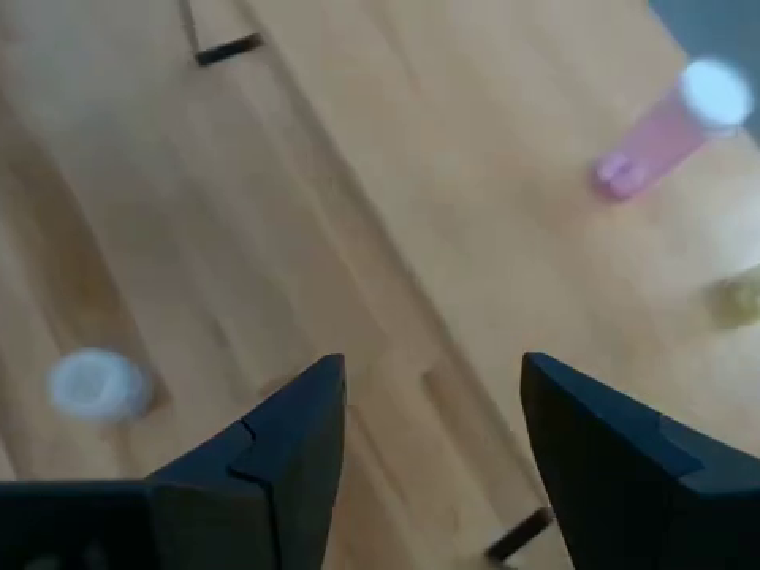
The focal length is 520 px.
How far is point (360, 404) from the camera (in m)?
0.33
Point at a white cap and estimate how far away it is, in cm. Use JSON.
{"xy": [100, 387], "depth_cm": 24.5}
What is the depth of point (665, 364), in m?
0.21
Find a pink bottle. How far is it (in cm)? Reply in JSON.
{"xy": [702, 113], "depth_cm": 17.4}
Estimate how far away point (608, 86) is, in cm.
24.8
